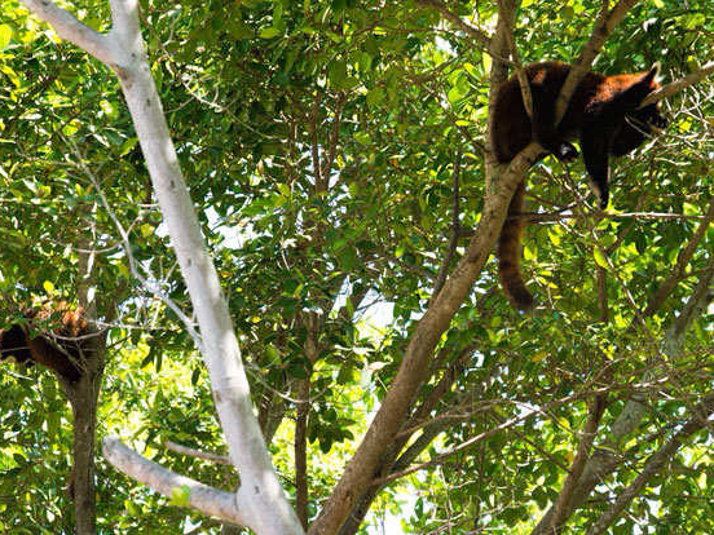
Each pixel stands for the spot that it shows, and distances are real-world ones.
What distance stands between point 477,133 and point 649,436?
198 centimetres

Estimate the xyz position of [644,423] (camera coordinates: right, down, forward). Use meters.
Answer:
(1.81, 0.98, 11.80)

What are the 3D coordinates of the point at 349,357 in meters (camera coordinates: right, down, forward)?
(-0.03, 0.43, 9.01)

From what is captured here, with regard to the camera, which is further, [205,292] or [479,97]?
[479,97]

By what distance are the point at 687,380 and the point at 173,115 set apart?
3.19 m

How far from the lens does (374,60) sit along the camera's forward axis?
858 centimetres

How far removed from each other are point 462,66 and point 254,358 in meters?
2.11

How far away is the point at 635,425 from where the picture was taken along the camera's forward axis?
1085 centimetres

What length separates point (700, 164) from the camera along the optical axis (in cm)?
954

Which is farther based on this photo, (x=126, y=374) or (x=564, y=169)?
(x=126, y=374)

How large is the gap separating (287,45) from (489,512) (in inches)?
112

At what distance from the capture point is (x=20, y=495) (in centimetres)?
1159

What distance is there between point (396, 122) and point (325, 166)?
3.58ft

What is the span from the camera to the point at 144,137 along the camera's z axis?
16.0 ft

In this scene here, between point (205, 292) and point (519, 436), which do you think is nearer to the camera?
point (205, 292)

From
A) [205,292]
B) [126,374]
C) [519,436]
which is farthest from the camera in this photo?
[126,374]

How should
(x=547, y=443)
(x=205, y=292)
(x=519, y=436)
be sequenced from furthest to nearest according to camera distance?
(x=547, y=443)
(x=519, y=436)
(x=205, y=292)

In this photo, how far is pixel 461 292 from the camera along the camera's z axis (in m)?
7.24

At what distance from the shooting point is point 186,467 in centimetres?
1118

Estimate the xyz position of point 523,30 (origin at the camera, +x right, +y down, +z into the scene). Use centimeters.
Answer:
(92, -131, 1040)

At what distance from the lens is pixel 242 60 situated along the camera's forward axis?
9.82m

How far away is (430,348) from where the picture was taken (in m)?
7.49

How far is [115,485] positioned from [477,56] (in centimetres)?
472
